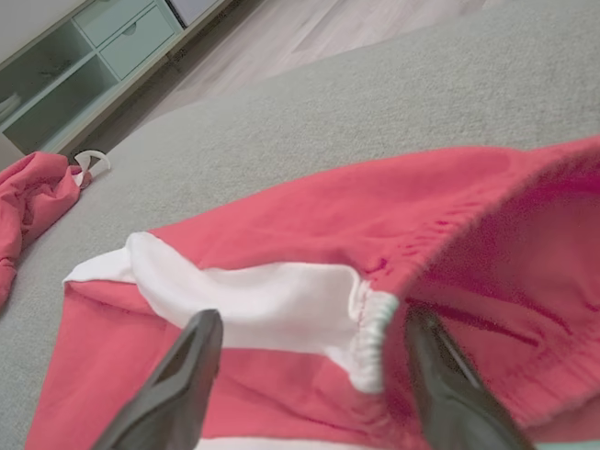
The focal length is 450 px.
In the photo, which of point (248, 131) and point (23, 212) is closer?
point (248, 131)

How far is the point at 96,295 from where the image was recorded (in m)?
0.226

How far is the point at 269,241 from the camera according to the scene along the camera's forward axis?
15.2cm

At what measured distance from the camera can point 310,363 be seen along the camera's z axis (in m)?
0.129

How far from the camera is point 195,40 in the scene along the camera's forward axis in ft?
9.252

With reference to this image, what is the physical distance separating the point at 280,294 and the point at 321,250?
0.018m

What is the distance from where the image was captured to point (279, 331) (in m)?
0.133

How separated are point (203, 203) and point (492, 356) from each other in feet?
0.662

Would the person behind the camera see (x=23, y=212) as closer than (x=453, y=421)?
No

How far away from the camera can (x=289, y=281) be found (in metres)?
0.133

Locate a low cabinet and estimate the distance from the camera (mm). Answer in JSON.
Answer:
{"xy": [85, 74], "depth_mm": 2042}

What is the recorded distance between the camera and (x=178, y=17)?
229.1 centimetres

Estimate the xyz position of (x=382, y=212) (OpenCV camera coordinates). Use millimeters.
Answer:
(26, -4, 142)

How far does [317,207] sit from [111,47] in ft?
7.175

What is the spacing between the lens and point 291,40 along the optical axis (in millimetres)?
1908

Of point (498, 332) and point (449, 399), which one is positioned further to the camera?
point (498, 332)

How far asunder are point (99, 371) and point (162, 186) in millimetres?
166

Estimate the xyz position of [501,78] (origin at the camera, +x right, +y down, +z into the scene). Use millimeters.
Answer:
(91, -66, 212)
